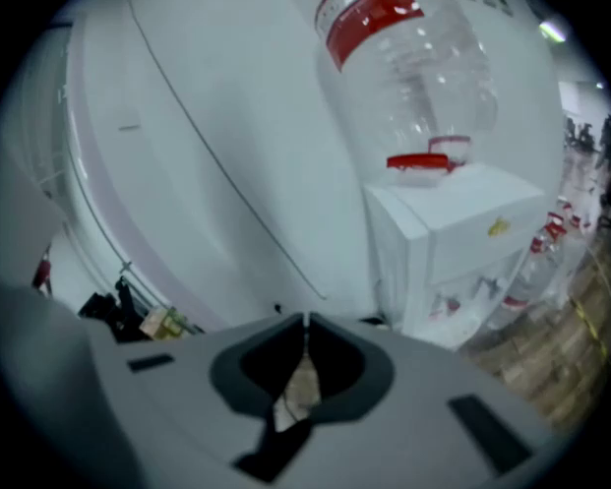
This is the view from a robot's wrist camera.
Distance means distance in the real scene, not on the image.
distance from the point at (x=187, y=191) to the point at (x=406, y=255) is roughly 64 cm
Relative to the camera, the point at (x=372, y=295) sits at a depth of 61 cm.
The distance from the point at (x=184, y=238) to the point at (x=199, y=194) is 17 cm.
Seen from the camera, the point at (x=199, y=194) lies at a depth of 43 cm.
The distance between the lens and the point at (x=367, y=175) is 35 cm.
The estimated depth of the point at (x=184, y=238) from the camera is 45 cm.
